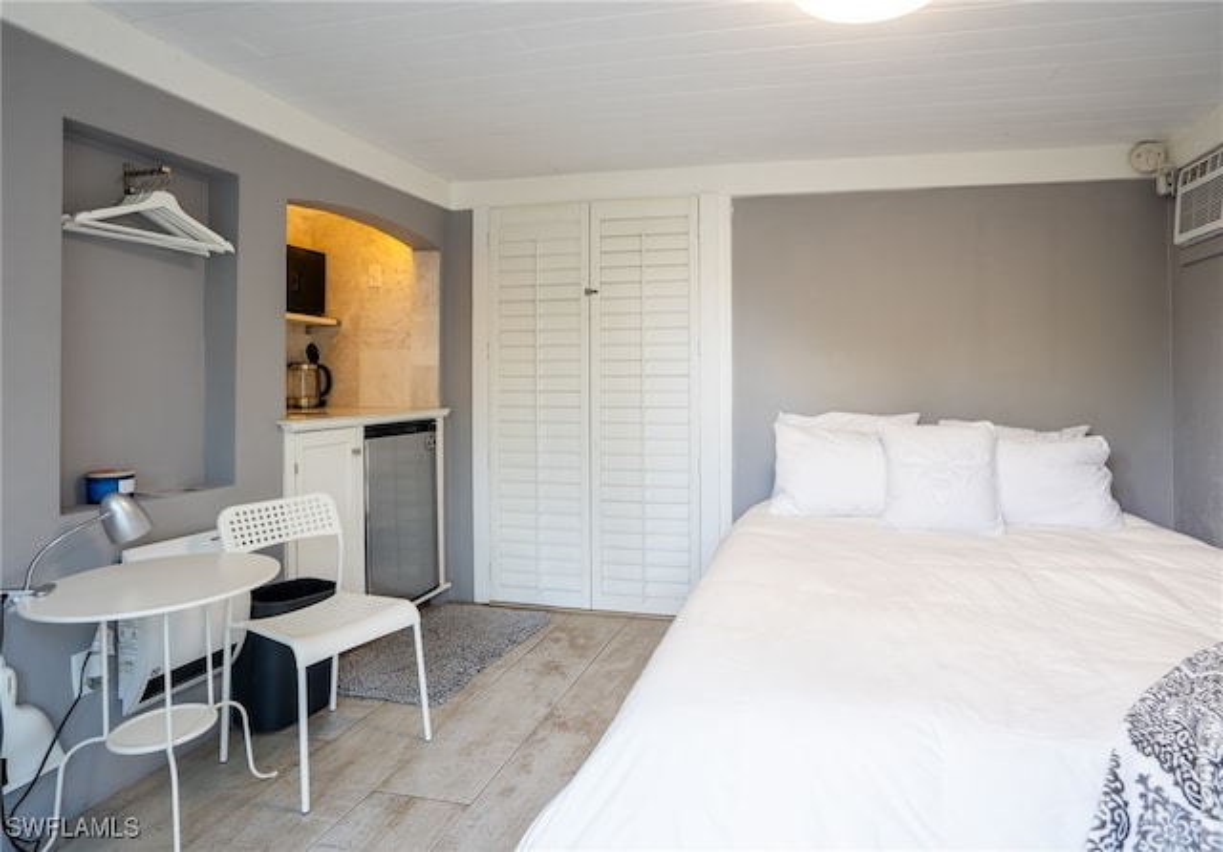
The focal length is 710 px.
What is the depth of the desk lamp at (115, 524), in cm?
172.5
